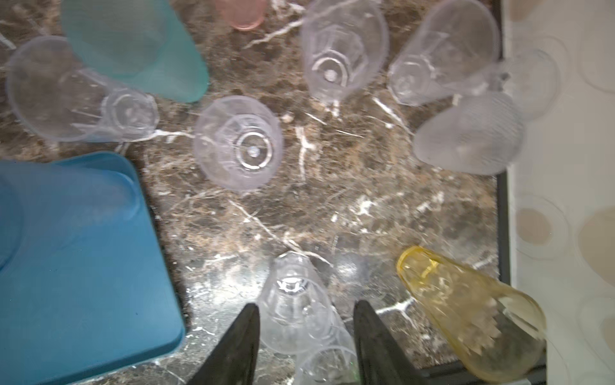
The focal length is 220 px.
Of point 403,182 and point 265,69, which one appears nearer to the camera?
point 265,69

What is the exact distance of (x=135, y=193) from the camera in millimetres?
281

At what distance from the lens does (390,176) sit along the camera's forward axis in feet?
1.029

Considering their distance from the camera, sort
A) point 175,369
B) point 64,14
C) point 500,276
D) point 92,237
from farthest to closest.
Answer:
point 500,276, point 175,369, point 92,237, point 64,14

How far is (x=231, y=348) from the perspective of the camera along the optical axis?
67 millimetres

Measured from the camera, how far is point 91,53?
0.554 ft

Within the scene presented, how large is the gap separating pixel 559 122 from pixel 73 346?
74.8 cm

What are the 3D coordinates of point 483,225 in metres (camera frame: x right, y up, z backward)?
(0.272, -0.050, -0.333)

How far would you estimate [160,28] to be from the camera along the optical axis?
0.173 m

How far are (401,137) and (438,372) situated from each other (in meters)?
0.360

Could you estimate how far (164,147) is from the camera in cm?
28.5

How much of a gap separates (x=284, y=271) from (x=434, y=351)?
0.278 metres

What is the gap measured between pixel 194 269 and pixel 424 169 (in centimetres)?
35.7

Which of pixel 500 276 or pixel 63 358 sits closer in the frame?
pixel 63 358

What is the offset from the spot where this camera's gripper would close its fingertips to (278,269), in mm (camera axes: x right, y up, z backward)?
(-40, -55, -214)

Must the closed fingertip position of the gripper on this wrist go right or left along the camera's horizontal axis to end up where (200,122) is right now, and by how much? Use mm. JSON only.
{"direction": "left", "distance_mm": 101}

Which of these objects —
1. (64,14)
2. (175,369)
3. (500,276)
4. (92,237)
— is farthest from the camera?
(500,276)

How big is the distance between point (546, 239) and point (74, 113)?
0.700m

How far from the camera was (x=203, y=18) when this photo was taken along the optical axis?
0.900 ft

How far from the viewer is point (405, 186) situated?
31.7 centimetres

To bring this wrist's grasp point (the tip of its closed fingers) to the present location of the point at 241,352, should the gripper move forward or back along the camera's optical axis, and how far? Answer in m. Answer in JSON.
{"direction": "back", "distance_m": 0.024}

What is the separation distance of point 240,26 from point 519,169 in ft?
1.595

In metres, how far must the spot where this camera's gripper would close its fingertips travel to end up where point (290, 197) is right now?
0.216

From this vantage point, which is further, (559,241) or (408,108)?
(559,241)

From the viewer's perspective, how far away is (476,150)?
0.724 feet

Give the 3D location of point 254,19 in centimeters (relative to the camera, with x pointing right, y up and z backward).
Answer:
(-6.9, 20.7, -27.9)

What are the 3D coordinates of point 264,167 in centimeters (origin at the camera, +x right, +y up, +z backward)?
(-5.9, 2.9, -29.3)
